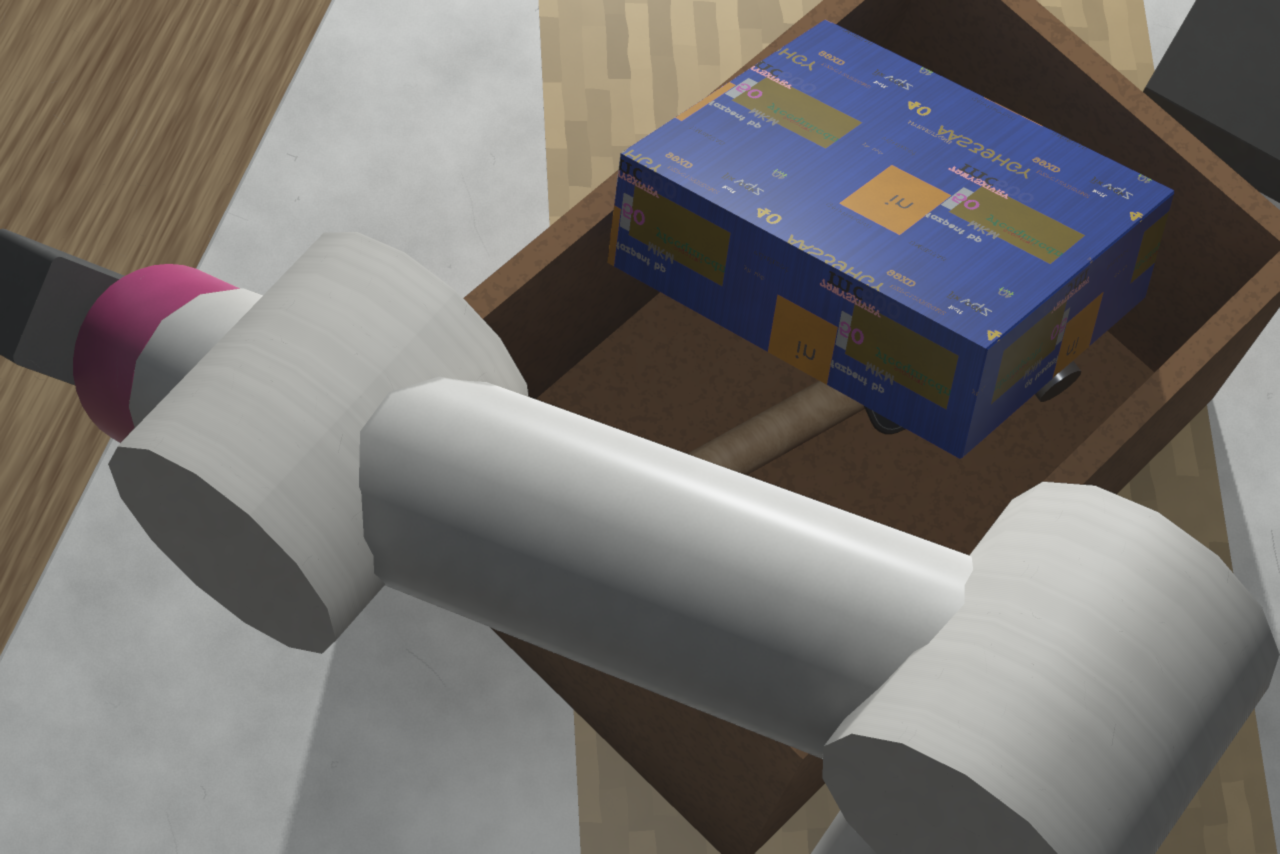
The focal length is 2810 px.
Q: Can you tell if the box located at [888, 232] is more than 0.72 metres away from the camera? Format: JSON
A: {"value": true}
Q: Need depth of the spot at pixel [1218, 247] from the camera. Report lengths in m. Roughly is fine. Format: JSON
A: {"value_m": 1.4}
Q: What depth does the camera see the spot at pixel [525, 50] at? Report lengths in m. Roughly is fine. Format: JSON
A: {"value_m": 1.6}
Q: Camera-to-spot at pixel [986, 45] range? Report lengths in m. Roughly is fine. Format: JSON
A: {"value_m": 1.4}
